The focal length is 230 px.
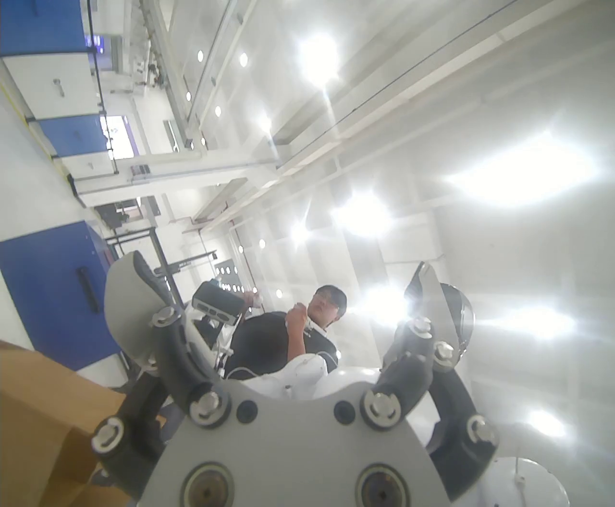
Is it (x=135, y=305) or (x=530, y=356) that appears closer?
(x=135, y=305)

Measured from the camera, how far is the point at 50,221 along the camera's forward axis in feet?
10.394

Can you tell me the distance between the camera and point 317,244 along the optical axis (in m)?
5.783

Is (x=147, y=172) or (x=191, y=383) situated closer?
(x=191, y=383)

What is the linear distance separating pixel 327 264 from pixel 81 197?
5853 mm

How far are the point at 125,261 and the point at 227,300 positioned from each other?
0.218 metres

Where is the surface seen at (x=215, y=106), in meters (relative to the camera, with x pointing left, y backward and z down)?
(2.233, -6.001, -3.918)

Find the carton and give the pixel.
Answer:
[43,407]

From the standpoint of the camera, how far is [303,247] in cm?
612.5

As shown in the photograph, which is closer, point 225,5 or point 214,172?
point 225,5

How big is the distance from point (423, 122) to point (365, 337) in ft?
14.500

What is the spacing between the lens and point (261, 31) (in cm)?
423.4

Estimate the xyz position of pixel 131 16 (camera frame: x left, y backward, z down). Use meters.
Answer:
(3.377, -4.104, -4.792)

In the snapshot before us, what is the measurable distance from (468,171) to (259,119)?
4.712 meters

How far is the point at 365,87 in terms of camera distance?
4196 millimetres

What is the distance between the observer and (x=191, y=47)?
5.038m

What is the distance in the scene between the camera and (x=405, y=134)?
13.834ft

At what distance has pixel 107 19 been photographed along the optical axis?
391.1cm
